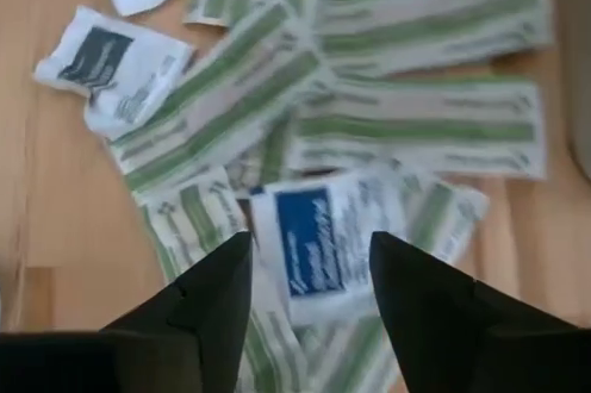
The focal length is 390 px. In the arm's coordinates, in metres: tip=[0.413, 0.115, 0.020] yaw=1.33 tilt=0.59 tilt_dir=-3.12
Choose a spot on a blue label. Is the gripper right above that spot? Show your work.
Blue label: pixel (323, 251)
Going straight down, the gripper lands at: (323, 249)
Offset right in the picture ≈ 0.000 m
Offset up in the picture ≈ -0.001 m
Picture right, in the arm's axes = (cos(yaw), sin(yaw)) = (cos(1.33), sin(1.33)) = (0.238, 0.971)
Picture up, in the arm's axes = (-sin(yaw), cos(yaw)) = (-0.971, 0.238)
Move = offset right × picture right + offset up × picture up = 0.000 × (0.238, 0.971) + (-0.001) × (-0.971, 0.238) = (0.001, 0.000) m
Target = tip + move = (0.413, 0.115) + (0.001, 0.000) = (0.414, 0.115) m
Distance to move = √(0.001² + 0.000²) = 0.001 m
Lined up (within 0.02 m)? 0.001 < 0.02, so yes
